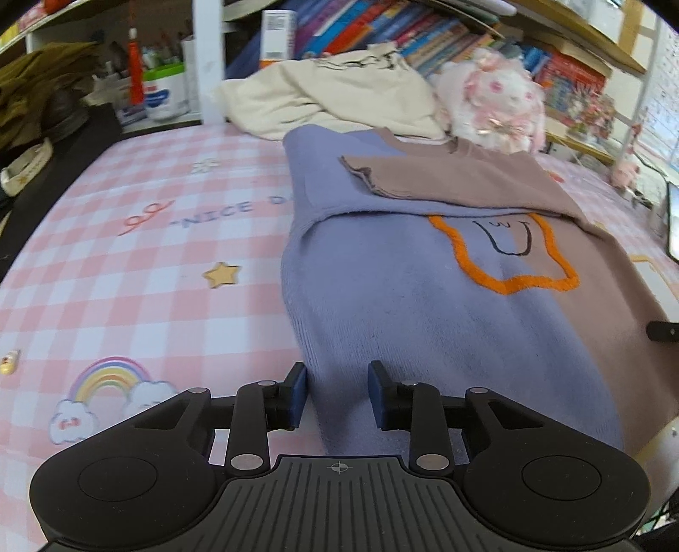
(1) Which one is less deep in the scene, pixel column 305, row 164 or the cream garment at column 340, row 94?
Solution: That would be pixel column 305, row 164.
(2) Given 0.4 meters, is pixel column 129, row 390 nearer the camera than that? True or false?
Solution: true
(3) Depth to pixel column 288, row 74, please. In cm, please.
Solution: 37.6 centimeters or so.
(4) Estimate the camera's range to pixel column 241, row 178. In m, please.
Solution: Approximately 0.308 meters.
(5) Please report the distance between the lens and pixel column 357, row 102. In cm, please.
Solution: Estimated at 40.8 centimeters.
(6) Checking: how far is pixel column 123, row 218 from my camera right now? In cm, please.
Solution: Somewhere near 25.3 centimeters.
